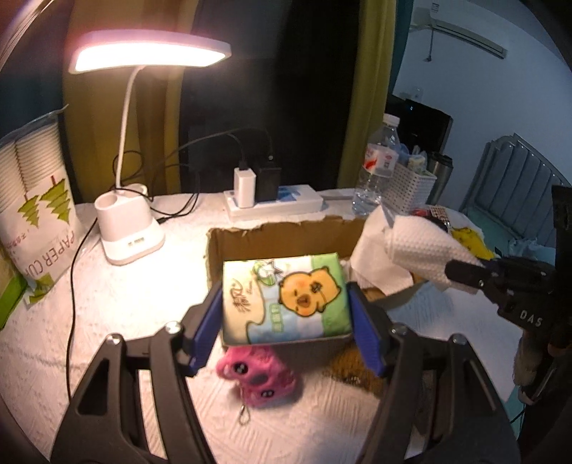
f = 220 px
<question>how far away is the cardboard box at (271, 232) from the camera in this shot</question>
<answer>10.6 in</answer>
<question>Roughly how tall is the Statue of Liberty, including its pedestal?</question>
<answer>About 93 metres</answer>
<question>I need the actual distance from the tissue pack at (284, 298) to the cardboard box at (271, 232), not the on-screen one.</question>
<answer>6.8 in</answer>
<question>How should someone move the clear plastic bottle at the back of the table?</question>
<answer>Hold it around its body and keep it upright so it doesn't tip over.</answer>
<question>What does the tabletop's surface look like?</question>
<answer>It is pale with a scattering of small darker speckles.</answer>
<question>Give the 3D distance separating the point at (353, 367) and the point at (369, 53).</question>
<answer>42.6 in</answer>
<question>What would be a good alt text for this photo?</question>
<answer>Black gripper fingers hold a soft pack with a cartoon animal face in front of an open brown box on a cluttered, lamp-lit table.</answer>
